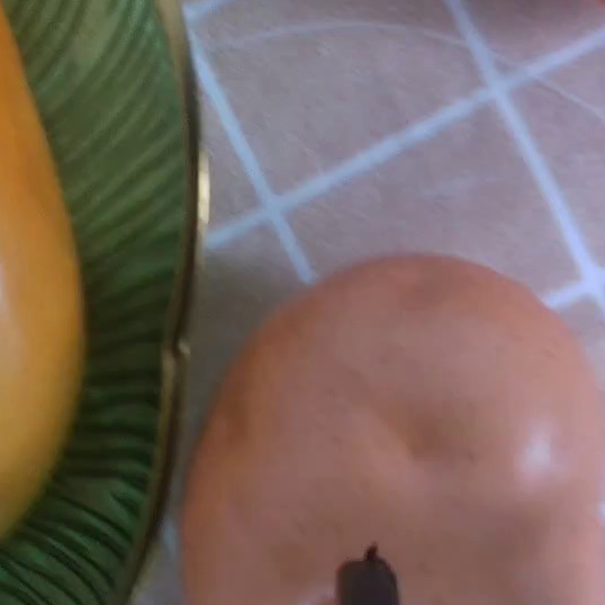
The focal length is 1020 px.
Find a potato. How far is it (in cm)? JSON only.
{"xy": [426, 418], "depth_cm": 14.6}
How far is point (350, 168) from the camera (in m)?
0.201
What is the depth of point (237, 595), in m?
0.153
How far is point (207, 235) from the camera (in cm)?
20.5
